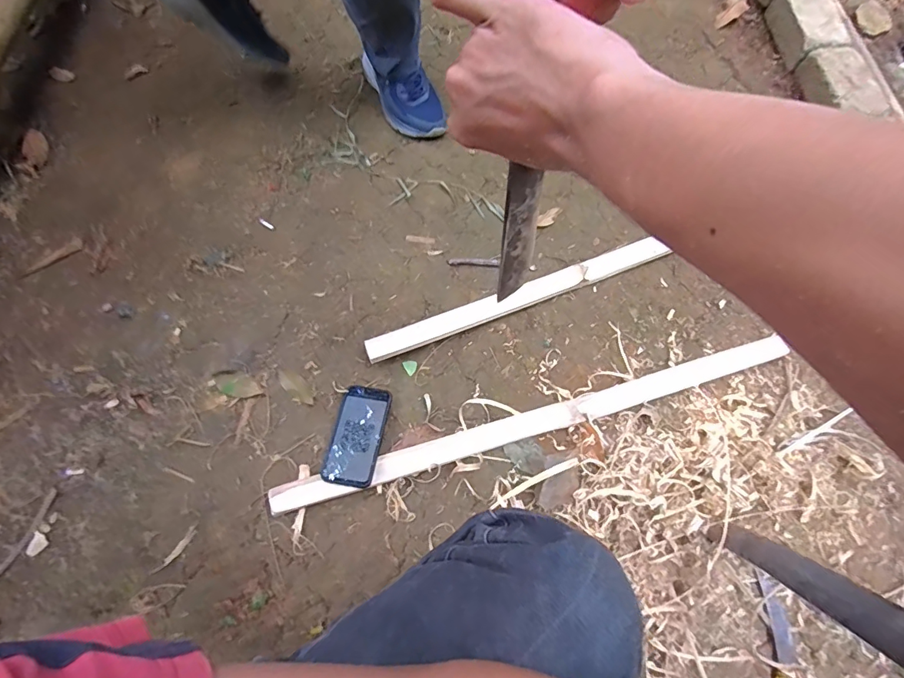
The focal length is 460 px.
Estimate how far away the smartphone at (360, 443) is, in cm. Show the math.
Edges: (369, 387), (343, 485)
Real size across the view ~ 16.4 cm
Apparent size = sqrt((369 - 343)**2 + (485 - 387)**2) = 101 px
Distance from the camera = focal length * real size / apparent size = 460 * 16.4 / 101 = 74.7 cm
